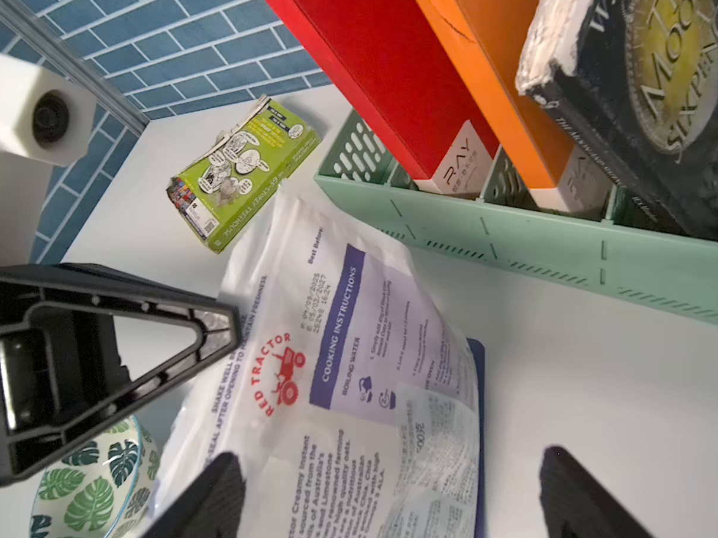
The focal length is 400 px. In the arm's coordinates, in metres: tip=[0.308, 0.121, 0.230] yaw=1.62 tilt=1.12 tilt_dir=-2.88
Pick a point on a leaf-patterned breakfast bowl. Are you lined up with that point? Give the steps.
Leaf-patterned breakfast bowl: at (93, 494)
Going straight down, the gripper lands at: (517, 516)
Error right in the image ≈ -0.394 m
Error up in the image ≈ 0.017 m
Image right, in the arm's axes = (cos(yaw), sin(yaw)) = (cos(1.62), sin(1.62)) = (-0.049, 0.999)
Image up, in the arm's axes = (-sin(yaw), cos(yaw)) = (-0.999, -0.049)
Move = error right · image right + error up · image up = -0.394 · (-0.049, 0.999) + 0.017 · (-0.999, -0.049) = (0.002, -0.394) m
New position = tip + move = (0.308, 0.121) + (0.002, -0.394) = (0.310, -0.273) m
Length of the move = √(0.002² + (-0.394)²) = 0.394 m
Lined up (within 0.02 m)? 0.394 ≥ 0.02, so no
